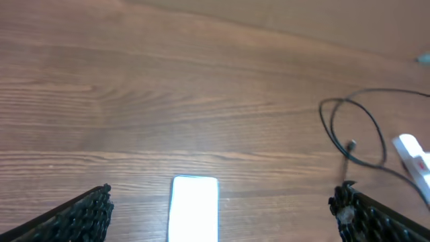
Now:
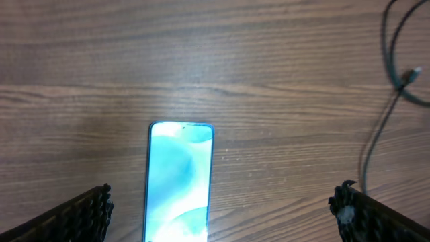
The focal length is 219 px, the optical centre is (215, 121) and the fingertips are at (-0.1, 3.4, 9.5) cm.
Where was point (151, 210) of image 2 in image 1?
out of view
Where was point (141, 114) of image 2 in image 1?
[166, 171]
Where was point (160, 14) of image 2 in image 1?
[180, 111]
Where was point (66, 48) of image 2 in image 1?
[123, 130]
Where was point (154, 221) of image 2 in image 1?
out of view
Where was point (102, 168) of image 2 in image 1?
[136, 211]
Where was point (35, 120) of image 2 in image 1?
[96, 174]
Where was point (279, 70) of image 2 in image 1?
[258, 143]
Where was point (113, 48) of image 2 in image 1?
[151, 130]
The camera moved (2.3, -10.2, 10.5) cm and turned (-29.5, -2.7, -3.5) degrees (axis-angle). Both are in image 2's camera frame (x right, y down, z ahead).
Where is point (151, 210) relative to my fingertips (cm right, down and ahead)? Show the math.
Match in image 1: out of view, so can't triangulate
Estimated depth ≈ 25.1 cm
Right of the camera = (x − centre x) × depth ÷ focal length = (151 − 215) × 25.1 ÷ 219 = -7.3 cm
Down from the camera = (y − centre y) × depth ÷ focal length = (210 − 121) × 25.1 ÷ 219 = 10.2 cm
From the fingertips = (right, down, depth) − fingertips = (-7.3, 10.2, 25.1) − (-0.1, 3.4, 9.5) = (-7.2, 6.8, 15.6) cm
If I closed now, would that point be between the fingertips? no
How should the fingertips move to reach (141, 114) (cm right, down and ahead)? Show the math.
Match in image 1: (166, 171)
Lens distortion: small
With the camera's turn undone = (166, 171) rotated by (29.5, 2.7, 3.5) degrees = (177, 53)
Shift in y = 53 − 114 = -61 px
Pixels from centre = 53 − 121 = -68 px
Depth = (focal length × move down − pixels from centre × move ahead) ÷ shift = (219 × (-10.2) − (-68) × 10.5) ÷ (-61) = (-2233.8 − (-714)) ÷ (-61) = -1519.8 ÷ (-61) = 24.9 cm
Right of the camera = (x − centre x) × depth ÷ focal length = (141 − 215) × 24.9 ÷ 219 = -8.4 cm
Down from the camera = (y − centre y) × depth ÷ focal length = (114 − 121) × 24.9 ÷ 219 = -0.8 cm
From the fingertips = (right, down, depth) − fingertips = (-8.4, -0.8, 24.9) − (-0.1, 3.4, 9.5) = (-8.3, -4.2, 15.4) cm
If I closed now, would that point be between the fingertips? no
